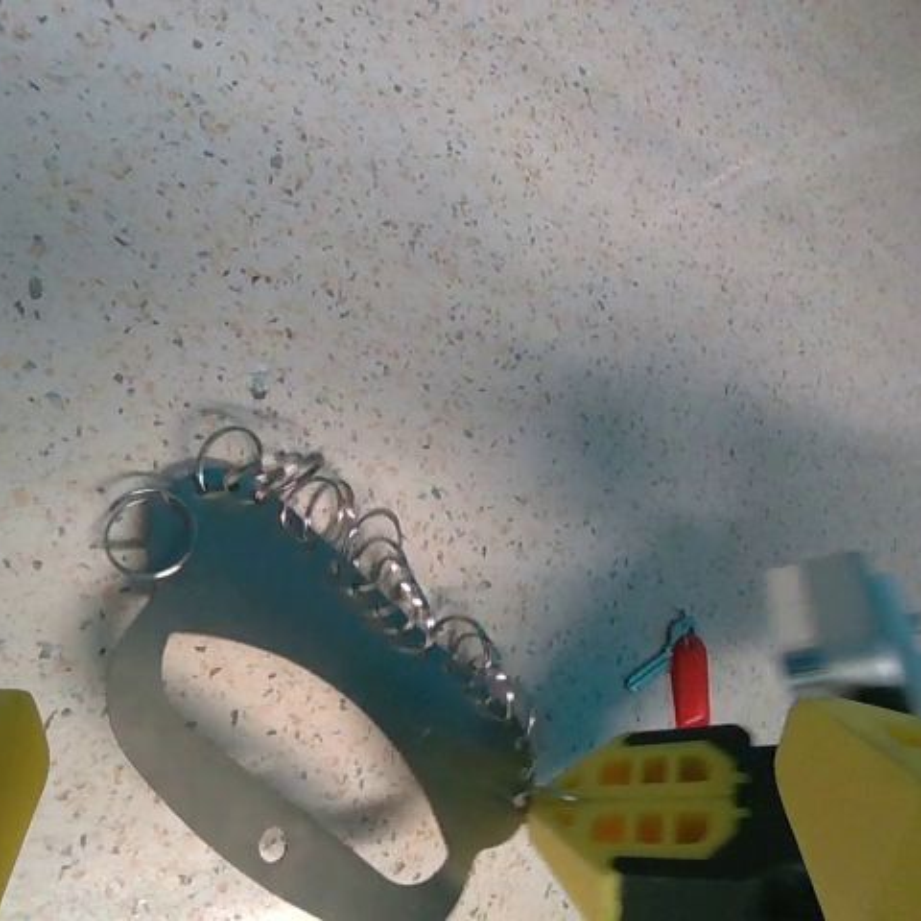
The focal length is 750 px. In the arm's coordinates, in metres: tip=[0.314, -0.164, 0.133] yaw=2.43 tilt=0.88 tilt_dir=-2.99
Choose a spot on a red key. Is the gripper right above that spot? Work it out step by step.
Red key: at (687, 676)
Going straight down, the gripper lands at: (116, 651)
Error right in the image ≈ 0.243 m
Error up in the image ≈ -0.023 m
Image right, in the arm's axes = (cos(yaw), sin(yaw)) = (cos(2.43), sin(2.43)) = (-0.757, 0.653)
Image up, in the arm's axes = (-sin(yaw), cos(yaw)) = (-0.653, -0.757)
Move = error right × image right + error up × image up = 0.243 × (-0.757, 0.653) + (-0.023) × (-0.653, -0.757) = (-0.169, 0.176) m
Target = tip + move = (0.314, -0.164) + (-0.169, 0.176) = (0.145, 0.012) m
Distance to move = √((-0.169)² + 0.176²) = 0.244 m
Lined up (within 0.02 m)? 0.244 ≥ 0.02, so no
